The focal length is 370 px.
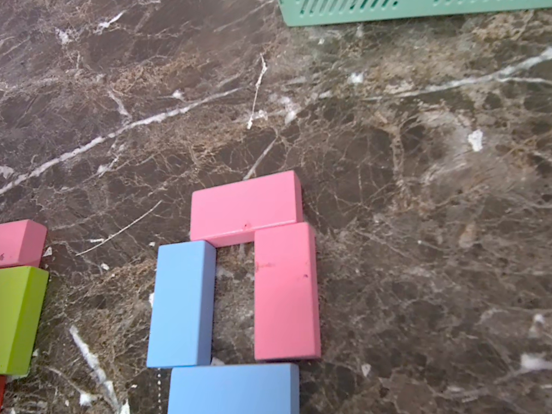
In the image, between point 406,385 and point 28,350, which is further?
point 28,350

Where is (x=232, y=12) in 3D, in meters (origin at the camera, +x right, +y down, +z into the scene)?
(-0.031, -0.130, 0.286)

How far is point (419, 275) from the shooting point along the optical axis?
16.8 centimetres

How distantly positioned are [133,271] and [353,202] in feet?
0.445

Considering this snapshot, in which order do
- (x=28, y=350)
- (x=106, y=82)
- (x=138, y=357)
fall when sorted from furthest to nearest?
(x=106, y=82)
(x=28, y=350)
(x=138, y=357)

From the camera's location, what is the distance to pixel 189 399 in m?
0.164

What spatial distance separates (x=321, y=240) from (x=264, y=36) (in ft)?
0.487

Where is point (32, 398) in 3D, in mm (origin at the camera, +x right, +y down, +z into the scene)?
(-143, 106, 210)

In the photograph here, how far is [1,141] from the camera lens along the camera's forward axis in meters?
0.318

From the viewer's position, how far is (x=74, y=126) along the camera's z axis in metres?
0.295

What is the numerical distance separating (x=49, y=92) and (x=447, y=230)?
0.324m

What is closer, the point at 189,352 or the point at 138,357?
the point at 189,352

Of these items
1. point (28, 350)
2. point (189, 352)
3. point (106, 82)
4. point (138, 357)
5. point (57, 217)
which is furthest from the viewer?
point (106, 82)

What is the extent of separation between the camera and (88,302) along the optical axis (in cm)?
22.4

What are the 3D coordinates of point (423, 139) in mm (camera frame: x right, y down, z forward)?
(78, -32, 196)

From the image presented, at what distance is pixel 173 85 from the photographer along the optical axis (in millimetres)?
276

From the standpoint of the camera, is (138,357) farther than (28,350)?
No

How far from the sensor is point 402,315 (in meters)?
0.163

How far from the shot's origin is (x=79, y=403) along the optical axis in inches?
7.80

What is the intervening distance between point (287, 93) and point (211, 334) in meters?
0.144

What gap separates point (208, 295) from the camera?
190 millimetres

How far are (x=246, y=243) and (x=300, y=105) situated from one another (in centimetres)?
8.7

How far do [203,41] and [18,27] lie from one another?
0.222 metres
